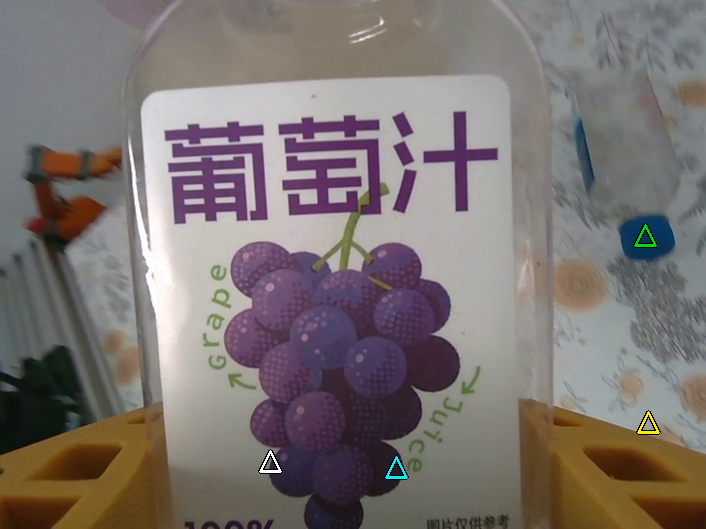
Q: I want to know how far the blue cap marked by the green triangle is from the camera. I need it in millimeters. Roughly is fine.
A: 290 mm
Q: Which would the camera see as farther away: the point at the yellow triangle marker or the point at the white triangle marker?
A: the point at the yellow triangle marker
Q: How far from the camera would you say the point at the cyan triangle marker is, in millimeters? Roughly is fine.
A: 61 mm
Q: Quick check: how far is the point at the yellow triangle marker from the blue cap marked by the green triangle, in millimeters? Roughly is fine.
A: 122 mm
